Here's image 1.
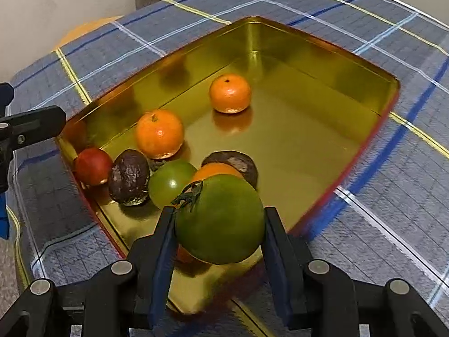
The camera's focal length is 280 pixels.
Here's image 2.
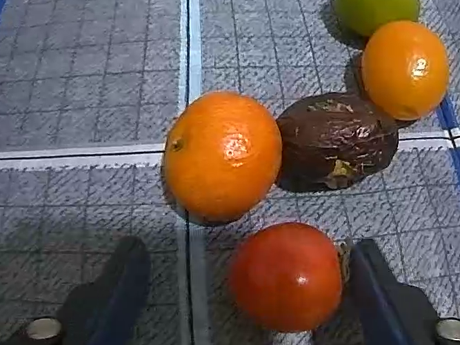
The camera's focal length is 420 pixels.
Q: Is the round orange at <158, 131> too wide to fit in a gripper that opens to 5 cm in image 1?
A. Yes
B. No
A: B.
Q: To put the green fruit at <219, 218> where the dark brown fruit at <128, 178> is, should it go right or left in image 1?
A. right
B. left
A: B.
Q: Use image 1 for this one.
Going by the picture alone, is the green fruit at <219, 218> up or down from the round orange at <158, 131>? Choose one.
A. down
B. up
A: A.
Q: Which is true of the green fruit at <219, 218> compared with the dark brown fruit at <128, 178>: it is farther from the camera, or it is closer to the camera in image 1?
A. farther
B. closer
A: B.
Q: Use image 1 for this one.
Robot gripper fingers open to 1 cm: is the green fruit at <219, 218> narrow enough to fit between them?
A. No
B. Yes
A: A.
